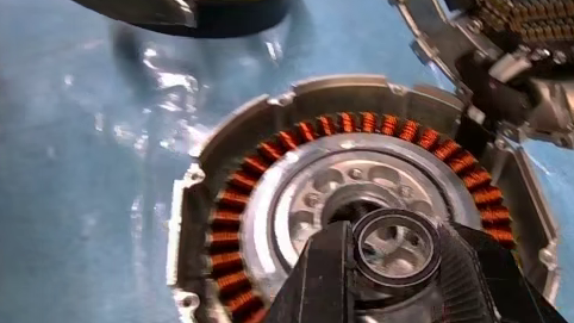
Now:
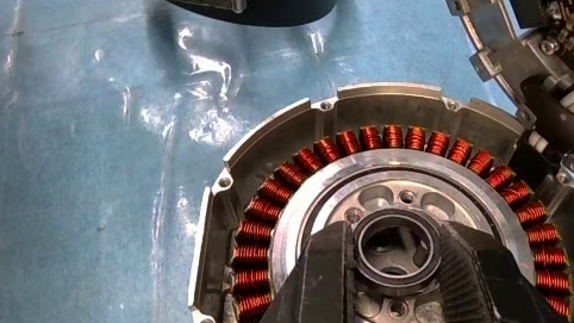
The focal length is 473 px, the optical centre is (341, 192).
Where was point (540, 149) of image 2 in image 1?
[479, 121]
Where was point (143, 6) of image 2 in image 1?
[108, 32]
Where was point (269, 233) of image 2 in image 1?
[239, 217]
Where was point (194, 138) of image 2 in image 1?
[166, 147]
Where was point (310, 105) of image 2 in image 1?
[268, 101]
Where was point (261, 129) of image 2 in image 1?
[225, 127]
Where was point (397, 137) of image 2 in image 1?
[350, 123]
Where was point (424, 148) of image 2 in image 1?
[376, 130]
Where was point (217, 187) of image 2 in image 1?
[189, 181]
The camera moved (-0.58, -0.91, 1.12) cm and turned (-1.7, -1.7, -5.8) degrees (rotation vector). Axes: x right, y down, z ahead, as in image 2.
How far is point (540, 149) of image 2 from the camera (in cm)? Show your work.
Same point in image 1: (479, 121)
Lens distortion: small
Corrected for the turn = (479, 121) rotated by (1.7, 1.7, 5.8) degrees = (502, 121)
Disparity in x = 502 − 540 = -38 px
Pixels from centre = 502 − 341 = 161 px
Depth = (focal length × move right − pixels from centre × move ahead) ÷ disparity = (473 × (-0.58) − 161 × 1.12) ÷ (-38) = (-274.34 − 180.32) ÷ (-38) = -454.66 ÷ (-38) = 12.0 cm
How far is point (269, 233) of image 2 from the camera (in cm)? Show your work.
Same point in image 1: (239, 217)
Lens distortion: small
Corrected for the turn = (239, 217) rotated by (1.7, 1.7, 5.8) degrees = (252, 193)
Disparity in y = 193 − 233 = -40 px
Pixels from centre = 193 − 192 = 1 px
Depth = (focal length × move down − pixels from centre × move ahead) ÷ disparity = (473 × (-0.91) − 1 × 1.12) ÷ (-40) = (-430.43 − 1.12) ÷ (-40) = -431.55 ÷ (-40) = 10.8 cm
